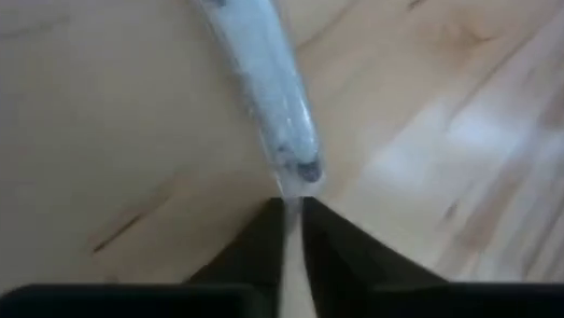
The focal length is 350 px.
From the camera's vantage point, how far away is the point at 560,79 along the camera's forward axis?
0.739 ft

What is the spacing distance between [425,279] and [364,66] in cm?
6.0

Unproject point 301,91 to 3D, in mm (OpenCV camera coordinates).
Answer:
(5, -17, 87)

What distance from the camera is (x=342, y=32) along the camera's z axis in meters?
0.090

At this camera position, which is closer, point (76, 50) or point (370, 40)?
point (76, 50)

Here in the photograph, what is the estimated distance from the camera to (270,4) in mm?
75

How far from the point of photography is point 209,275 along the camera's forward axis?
61 millimetres

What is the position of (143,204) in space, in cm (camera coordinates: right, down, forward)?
(-2.7, 0.9, 6.6)

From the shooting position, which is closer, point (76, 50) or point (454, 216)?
point (76, 50)

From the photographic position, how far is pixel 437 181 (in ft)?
0.477

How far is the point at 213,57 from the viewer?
0.069m

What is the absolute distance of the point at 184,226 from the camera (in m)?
0.073

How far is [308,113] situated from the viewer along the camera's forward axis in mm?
90

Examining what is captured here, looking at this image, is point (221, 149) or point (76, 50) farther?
point (221, 149)

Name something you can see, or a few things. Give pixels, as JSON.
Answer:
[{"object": "clear wrapper", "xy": [254, 63]}]

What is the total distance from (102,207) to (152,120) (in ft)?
0.059

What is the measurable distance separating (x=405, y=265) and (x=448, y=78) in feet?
0.300
